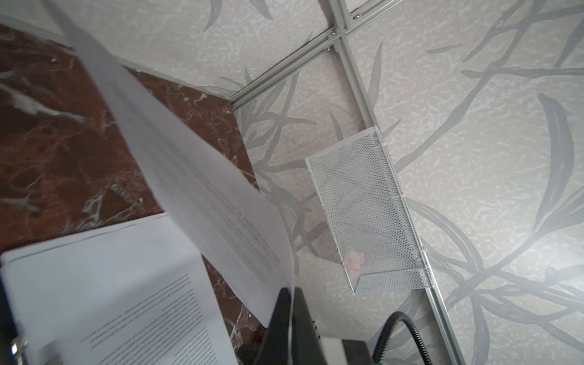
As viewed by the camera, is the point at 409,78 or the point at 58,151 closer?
the point at 58,151

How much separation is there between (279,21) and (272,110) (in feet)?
0.77

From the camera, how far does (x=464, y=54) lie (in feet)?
1.53

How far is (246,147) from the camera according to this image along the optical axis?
0.71 metres

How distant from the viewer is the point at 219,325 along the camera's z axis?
15.27 inches

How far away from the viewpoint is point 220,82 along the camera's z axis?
594mm

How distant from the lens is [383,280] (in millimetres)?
547

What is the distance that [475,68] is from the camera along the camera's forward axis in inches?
18.21

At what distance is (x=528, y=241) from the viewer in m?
0.46

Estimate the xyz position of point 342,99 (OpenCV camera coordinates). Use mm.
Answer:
(141, -215, 578)

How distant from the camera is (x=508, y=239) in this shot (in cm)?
47.2

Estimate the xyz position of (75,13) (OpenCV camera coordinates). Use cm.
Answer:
(-32.2, -23.6, 30.6)

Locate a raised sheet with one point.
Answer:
(188, 175)

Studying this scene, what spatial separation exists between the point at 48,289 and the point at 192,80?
1.537ft

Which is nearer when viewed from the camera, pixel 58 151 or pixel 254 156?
pixel 58 151

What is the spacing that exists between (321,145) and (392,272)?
372 millimetres

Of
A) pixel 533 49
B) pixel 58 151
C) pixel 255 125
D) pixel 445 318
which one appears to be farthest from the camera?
pixel 255 125

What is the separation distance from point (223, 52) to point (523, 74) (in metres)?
0.66
